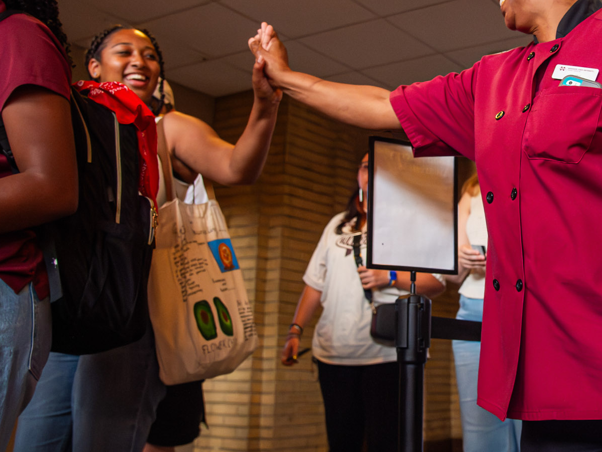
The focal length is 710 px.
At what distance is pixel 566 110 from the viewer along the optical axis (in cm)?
121

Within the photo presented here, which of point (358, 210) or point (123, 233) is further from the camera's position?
point (358, 210)

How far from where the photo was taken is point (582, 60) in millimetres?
1239

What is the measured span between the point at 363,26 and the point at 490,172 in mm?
3932

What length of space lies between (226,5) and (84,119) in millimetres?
3685

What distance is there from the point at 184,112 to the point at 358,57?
1856mm

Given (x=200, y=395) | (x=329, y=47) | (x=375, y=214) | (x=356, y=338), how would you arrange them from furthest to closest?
(x=329, y=47)
(x=356, y=338)
(x=200, y=395)
(x=375, y=214)

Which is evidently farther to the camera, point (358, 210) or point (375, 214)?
point (358, 210)

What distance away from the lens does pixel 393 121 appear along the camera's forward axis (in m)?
1.66

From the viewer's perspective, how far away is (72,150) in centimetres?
120

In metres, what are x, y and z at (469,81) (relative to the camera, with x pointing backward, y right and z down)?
(-1.54, 0.37, -0.32)

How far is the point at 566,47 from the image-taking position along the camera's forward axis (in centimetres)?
129

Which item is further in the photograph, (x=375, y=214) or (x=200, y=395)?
(x=200, y=395)

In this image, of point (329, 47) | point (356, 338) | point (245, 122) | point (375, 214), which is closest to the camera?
point (375, 214)

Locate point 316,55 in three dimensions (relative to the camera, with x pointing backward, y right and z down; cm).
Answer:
(-559, 12, -135)

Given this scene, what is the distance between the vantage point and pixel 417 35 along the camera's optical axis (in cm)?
515

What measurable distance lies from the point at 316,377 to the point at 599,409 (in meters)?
4.70

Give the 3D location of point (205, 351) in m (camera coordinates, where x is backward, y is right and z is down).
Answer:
(-1.88, -0.24, 0.32)

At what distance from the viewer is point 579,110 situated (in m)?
1.19

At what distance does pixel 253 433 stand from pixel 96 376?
165 inches

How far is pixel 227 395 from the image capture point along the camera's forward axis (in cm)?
591

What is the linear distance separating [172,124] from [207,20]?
10.1ft

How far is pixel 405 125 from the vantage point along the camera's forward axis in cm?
160
